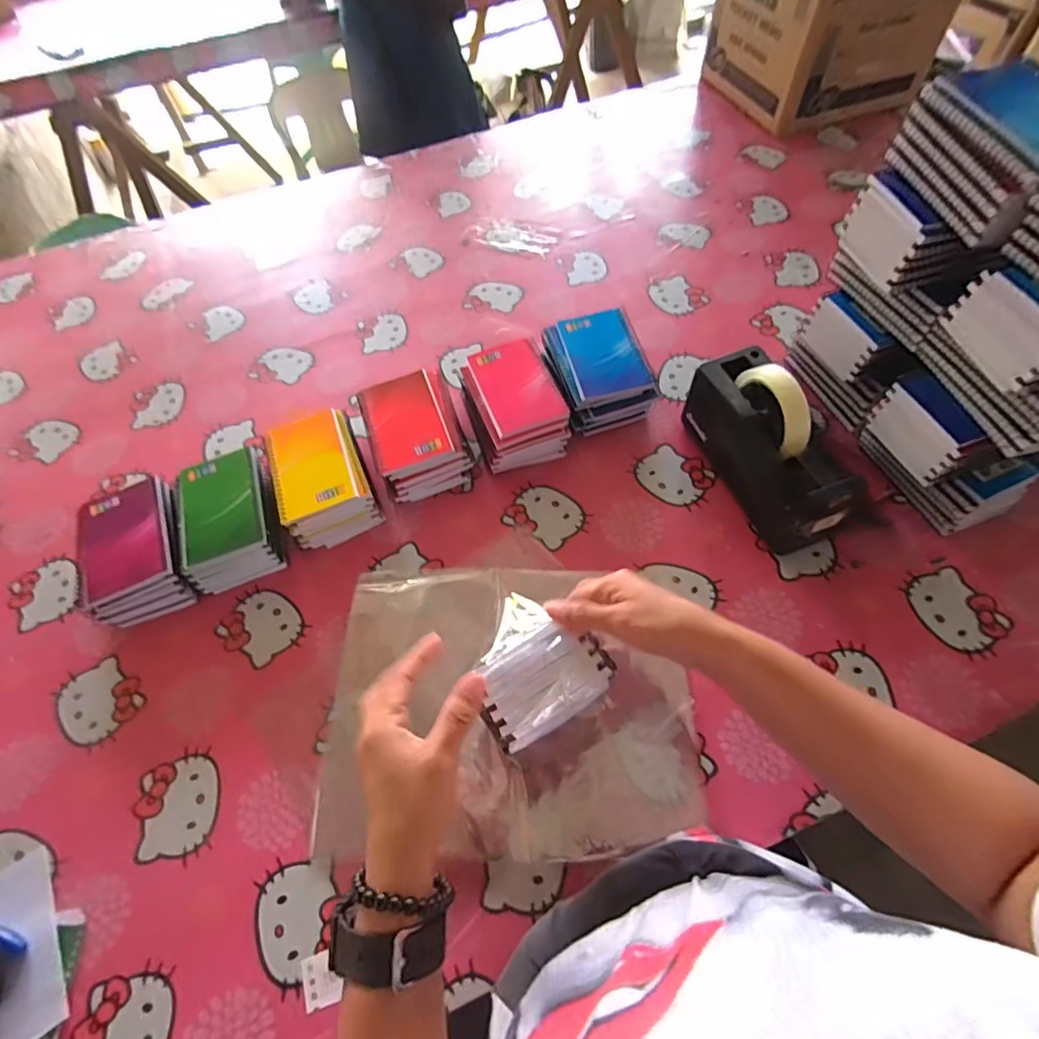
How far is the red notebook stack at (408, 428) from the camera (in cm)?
60.8
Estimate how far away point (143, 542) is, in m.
0.530
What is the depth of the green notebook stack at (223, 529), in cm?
56.8
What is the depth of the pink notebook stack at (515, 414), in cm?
61.7
